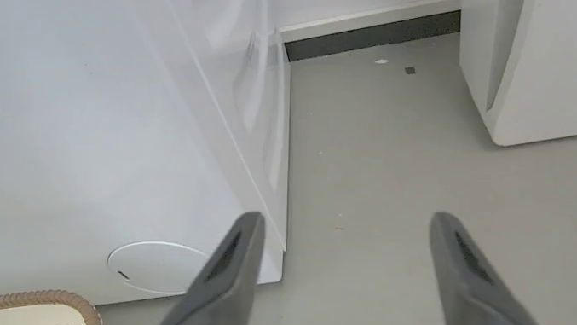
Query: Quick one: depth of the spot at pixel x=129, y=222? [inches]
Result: 16.0
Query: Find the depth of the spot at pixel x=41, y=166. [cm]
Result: 35.6
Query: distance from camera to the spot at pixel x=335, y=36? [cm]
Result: 86.0
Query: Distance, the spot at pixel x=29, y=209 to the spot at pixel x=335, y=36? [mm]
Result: 639
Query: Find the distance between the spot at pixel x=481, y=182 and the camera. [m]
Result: 0.558
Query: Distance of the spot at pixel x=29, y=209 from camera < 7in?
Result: no
